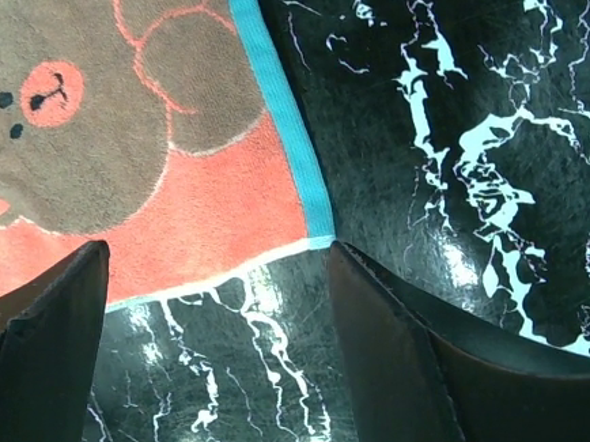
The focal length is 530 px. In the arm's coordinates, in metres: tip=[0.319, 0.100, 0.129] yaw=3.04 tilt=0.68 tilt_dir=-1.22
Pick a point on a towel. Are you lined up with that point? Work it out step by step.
Towel: at (31, 67)
Going straight down, the gripper lands at: (300, 165)
Error right in the picture ≈ -0.147 m
Error up in the picture ≈ 0.044 m
Picture right, in the arm's axes = (cos(yaw), sin(yaw)) = (cos(3.04), sin(3.04)) = (-0.995, 0.101)
Picture up, in the arm's axes = (-sin(yaw), cos(yaw)) = (-0.101, -0.995)
Move = error right × picture right + error up × picture up = -0.147 × (-0.995, 0.101) + 0.044 × (-0.101, -0.995) = (0.142, -0.059) m
Goal = tip + move = (0.319, 0.100) + (0.142, -0.059) = (0.461, 0.041) m
Length of the move = √(0.142² + (-0.059)²) = 0.154 m
Lined up (within 0.02 m)? 0.154 ≥ 0.02, so no
